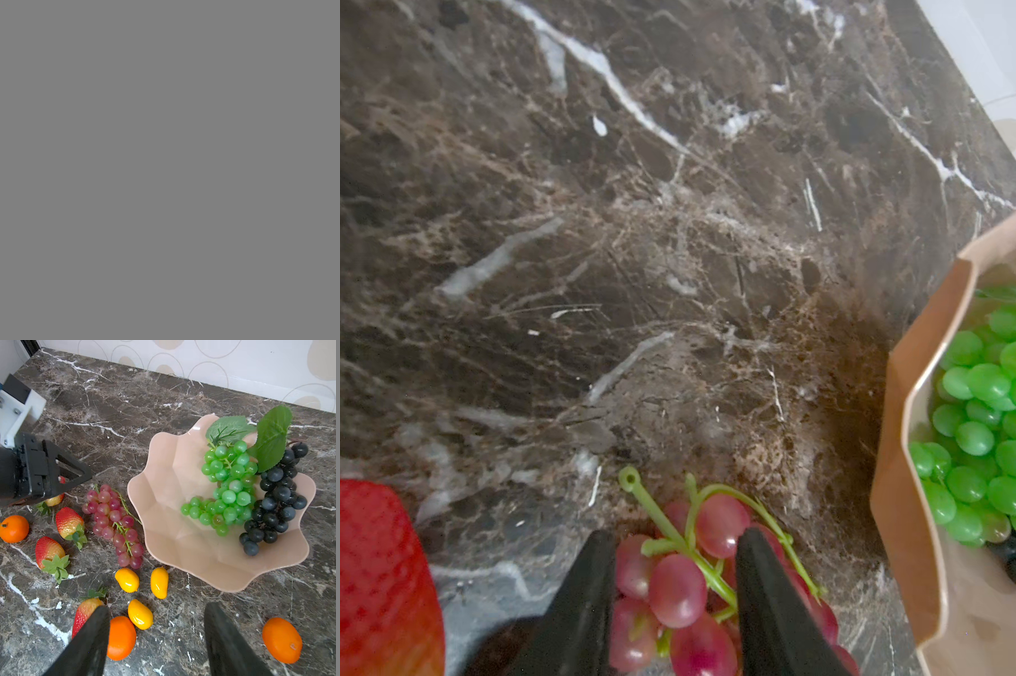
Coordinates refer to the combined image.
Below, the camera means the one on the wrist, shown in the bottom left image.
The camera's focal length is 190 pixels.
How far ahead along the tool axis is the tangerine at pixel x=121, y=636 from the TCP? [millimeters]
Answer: about 79 mm
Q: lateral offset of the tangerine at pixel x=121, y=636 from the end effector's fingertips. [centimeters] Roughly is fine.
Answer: 4 cm to the left
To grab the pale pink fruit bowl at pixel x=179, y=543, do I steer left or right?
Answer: right
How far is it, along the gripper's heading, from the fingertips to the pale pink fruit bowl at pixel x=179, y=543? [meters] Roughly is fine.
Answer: about 0.16 m
